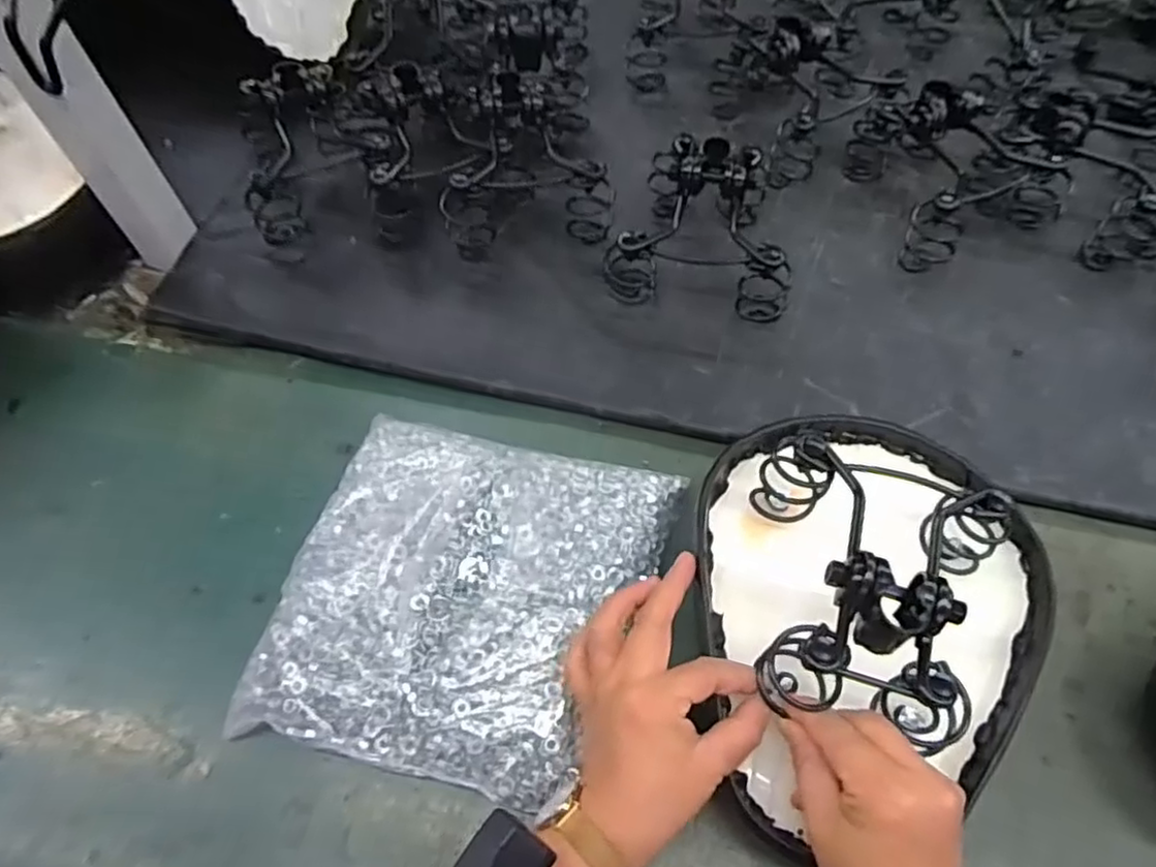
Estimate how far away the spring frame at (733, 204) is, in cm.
61.5
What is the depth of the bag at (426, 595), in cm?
50.1
